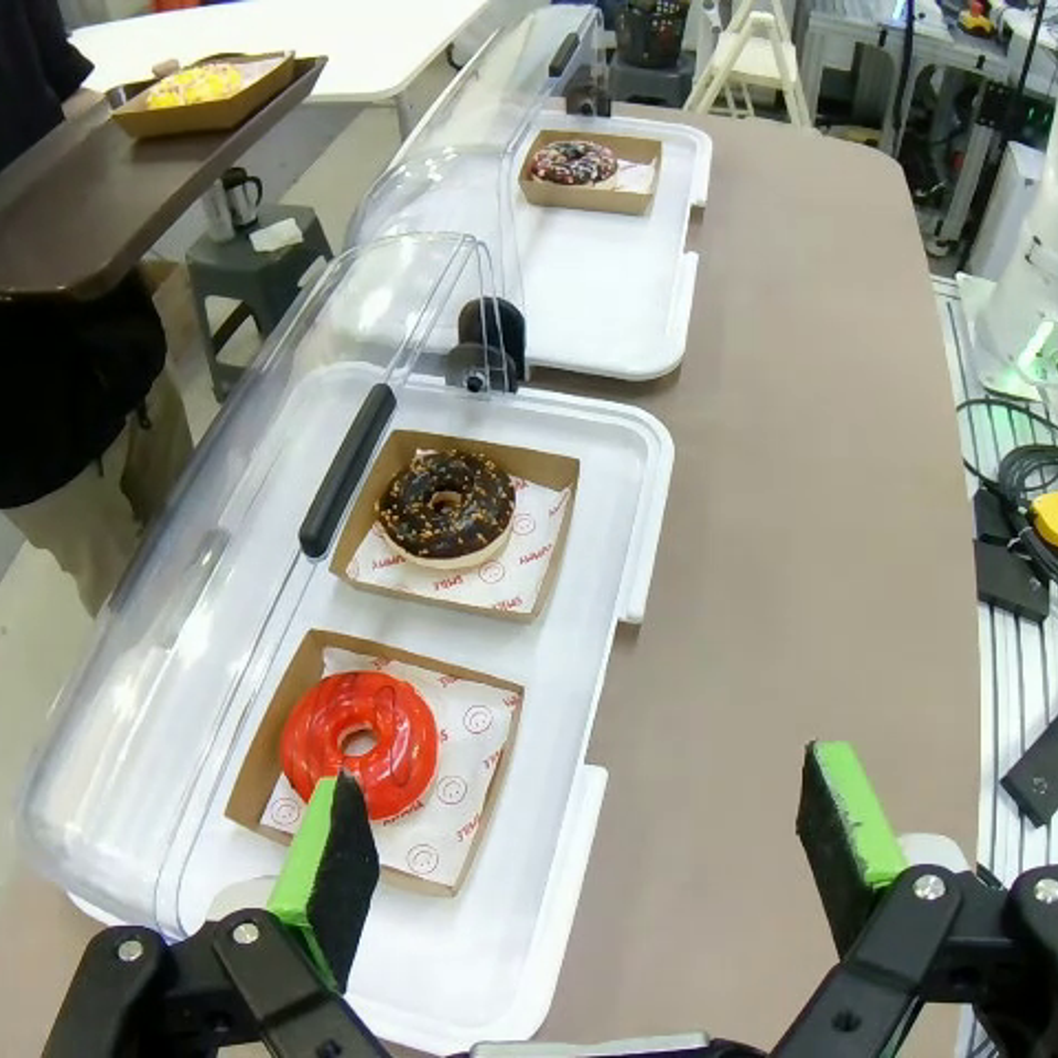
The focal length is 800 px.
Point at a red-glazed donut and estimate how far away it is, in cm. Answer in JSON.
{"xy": [349, 704], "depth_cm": 45.0}
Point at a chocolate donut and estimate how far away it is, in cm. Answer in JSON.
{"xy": [448, 508], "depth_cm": 53.4}
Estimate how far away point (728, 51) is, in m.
1.321
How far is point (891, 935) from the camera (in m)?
0.077
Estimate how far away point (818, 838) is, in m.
0.113
